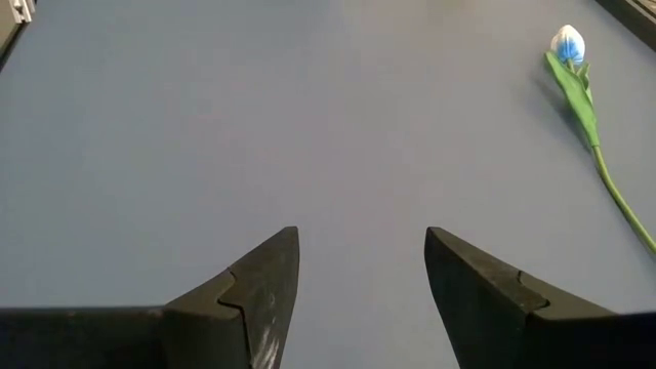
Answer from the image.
Looking at the gripper, you'd find the leaf at (572, 81) off to the right in this shot.
Best lateral move for the gripper to line up with the green stem at (629, 215): right.
In this shot, the vertical image direction of the green stem at (629, 215) with respect to the leaf at (572, 81) is down.
